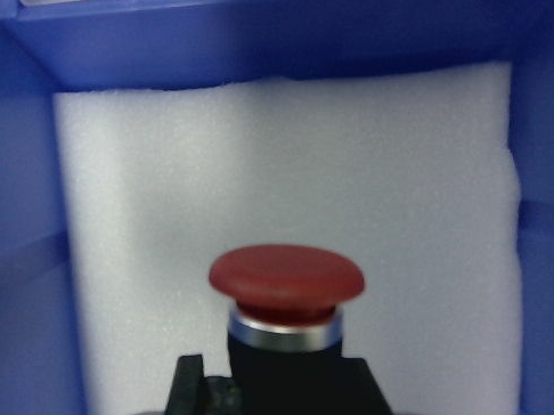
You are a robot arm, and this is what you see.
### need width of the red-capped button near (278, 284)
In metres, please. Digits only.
0.043

